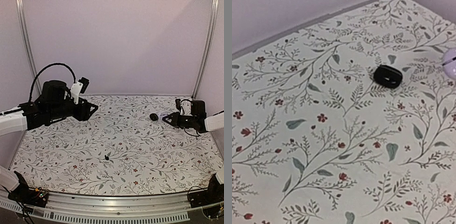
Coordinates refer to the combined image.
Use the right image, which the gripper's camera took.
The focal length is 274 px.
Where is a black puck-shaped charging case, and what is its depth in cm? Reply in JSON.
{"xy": [387, 77], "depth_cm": 49.5}
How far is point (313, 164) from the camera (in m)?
0.395
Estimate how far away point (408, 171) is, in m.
0.390
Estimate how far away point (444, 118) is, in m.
0.461
